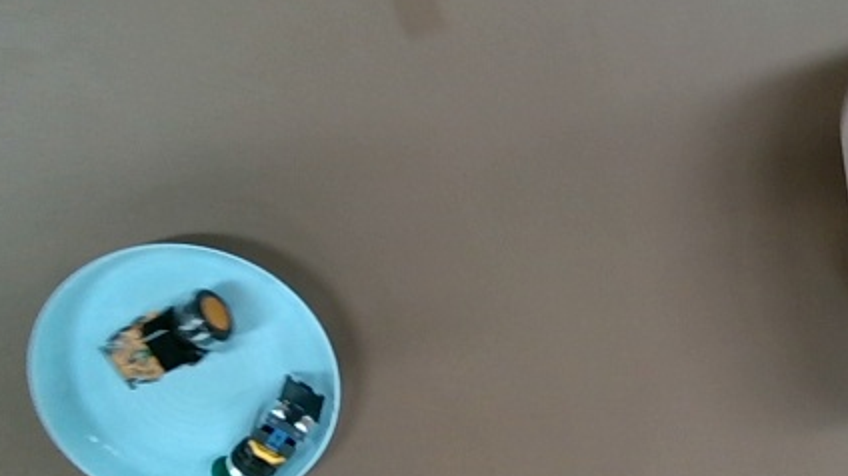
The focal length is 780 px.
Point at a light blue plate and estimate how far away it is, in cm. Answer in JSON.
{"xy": [151, 441], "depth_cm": 51.3}
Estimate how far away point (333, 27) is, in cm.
43.5
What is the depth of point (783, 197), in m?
0.487
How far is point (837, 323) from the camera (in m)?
0.520
